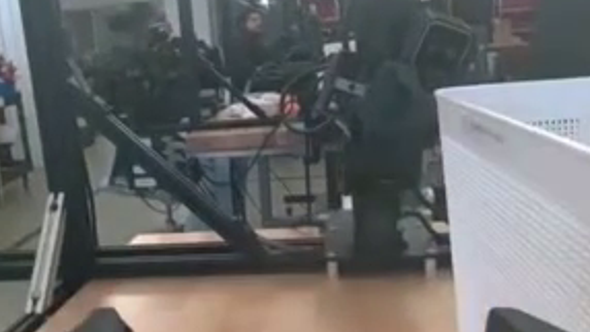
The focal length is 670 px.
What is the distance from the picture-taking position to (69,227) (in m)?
0.774

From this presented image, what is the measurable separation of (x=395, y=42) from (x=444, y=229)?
241mm

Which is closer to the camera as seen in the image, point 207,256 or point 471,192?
point 471,192

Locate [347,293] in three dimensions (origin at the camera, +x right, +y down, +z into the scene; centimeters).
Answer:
(5.5, 13.5, 70.4)

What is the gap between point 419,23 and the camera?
646 millimetres

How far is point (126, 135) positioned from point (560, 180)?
59.0cm

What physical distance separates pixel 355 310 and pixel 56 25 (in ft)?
1.469

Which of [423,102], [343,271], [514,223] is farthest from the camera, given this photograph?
[343,271]

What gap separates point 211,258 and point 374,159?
220mm

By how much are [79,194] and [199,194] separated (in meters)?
0.143

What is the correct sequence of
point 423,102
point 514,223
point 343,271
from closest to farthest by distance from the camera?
point 514,223 → point 423,102 → point 343,271

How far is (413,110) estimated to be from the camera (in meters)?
0.615

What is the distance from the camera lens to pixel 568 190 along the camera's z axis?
9.28 inches

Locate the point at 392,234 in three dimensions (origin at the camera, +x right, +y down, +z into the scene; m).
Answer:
(0.109, 0.077, 0.758)

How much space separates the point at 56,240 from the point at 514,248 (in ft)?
1.855

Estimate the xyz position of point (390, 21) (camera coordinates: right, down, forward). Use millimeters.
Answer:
(89, -135, 662)

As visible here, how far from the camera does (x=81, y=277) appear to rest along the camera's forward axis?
0.779 meters

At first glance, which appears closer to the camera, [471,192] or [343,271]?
[471,192]

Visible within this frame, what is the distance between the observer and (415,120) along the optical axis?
61.9 centimetres

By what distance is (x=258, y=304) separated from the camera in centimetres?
68.6

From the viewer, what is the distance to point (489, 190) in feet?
1.067

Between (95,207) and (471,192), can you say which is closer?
(471,192)

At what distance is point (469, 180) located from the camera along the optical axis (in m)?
0.361
